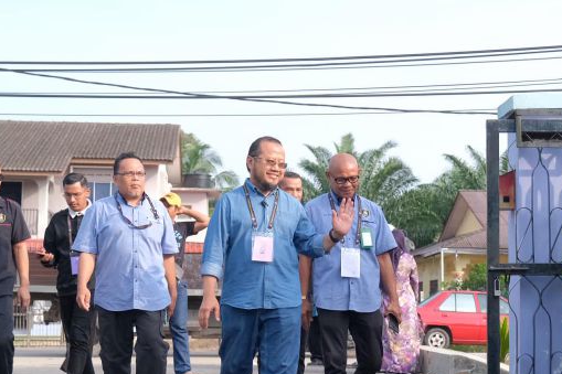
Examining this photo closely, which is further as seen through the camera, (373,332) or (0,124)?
(0,124)

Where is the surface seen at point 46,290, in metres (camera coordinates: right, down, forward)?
(-7.60, 3.37, 36.88)

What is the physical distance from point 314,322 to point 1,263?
8.56 ft

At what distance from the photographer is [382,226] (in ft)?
26.1

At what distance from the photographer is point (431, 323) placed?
26.3 meters

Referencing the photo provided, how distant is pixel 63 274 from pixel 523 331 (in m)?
4.11

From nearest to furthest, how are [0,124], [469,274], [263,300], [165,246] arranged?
[263,300] → [165,246] → [469,274] → [0,124]

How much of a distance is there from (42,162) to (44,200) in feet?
4.82

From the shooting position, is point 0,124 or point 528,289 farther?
point 0,124

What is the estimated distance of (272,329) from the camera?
710 centimetres

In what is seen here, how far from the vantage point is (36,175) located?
4300 cm

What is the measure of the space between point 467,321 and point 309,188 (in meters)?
22.7

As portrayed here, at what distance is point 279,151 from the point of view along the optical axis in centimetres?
725

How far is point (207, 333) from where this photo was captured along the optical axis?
30.0m

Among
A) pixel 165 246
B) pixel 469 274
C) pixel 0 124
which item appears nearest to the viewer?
pixel 165 246

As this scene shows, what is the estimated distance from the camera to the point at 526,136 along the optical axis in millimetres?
8355

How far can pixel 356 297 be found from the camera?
300 inches

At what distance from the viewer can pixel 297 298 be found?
23.5ft

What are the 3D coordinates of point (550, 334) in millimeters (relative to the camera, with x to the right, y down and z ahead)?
(2057, 1129, 8549)

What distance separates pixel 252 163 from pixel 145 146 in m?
39.6

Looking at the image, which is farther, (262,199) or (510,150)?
(510,150)

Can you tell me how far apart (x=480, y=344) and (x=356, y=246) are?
19.9 metres

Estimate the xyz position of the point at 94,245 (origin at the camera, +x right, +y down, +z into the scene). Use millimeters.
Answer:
(-1350, 424, 8223)
